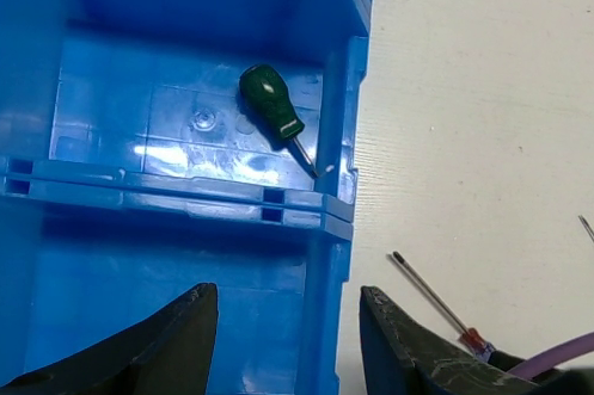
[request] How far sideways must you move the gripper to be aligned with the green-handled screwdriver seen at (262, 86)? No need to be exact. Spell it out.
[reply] Left: three centimetres.
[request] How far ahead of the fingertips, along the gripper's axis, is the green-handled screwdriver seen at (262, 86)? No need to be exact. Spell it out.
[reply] Twenty-four centimetres.
